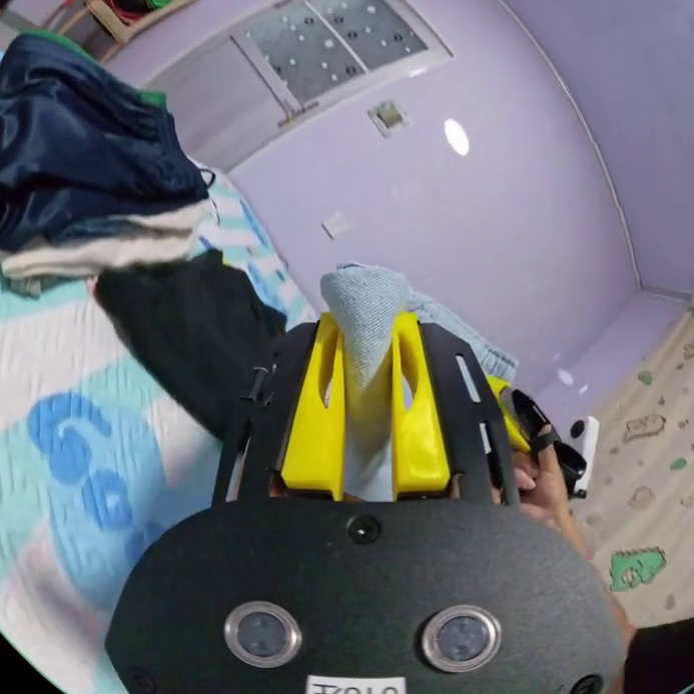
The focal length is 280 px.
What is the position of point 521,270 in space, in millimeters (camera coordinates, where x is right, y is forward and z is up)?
(1016, 1401, 425)

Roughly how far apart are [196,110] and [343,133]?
2.689ft

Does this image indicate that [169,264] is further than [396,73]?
No

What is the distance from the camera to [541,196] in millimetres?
1260

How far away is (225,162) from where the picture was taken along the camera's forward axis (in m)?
1.128

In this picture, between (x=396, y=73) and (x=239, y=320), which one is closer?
(x=239, y=320)

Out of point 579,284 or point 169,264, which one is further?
point 579,284

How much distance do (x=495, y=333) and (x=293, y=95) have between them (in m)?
1.723

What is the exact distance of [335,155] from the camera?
3.769ft

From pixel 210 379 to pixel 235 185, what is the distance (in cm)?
120.4

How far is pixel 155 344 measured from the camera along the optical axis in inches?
11.14

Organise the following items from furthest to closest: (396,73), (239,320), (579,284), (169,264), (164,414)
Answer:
(579,284) > (396,73) > (239,320) > (169,264) > (164,414)

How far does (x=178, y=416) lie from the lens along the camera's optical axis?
0.296 meters

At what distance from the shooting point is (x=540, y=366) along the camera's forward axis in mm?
1611

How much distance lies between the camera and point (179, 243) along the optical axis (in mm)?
399

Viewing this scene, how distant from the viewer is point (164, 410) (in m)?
0.281

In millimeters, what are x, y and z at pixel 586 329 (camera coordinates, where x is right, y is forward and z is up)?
(1717, 1569, 71)

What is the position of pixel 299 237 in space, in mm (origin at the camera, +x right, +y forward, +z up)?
(-232, 1266, 513)

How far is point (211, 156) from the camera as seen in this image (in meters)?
1.113

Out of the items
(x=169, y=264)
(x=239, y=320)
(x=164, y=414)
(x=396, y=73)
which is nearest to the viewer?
(x=164, y=414)

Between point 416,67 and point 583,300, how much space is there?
184.3cm

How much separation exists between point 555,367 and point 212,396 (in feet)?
6.763

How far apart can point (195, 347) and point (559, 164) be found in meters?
2.074
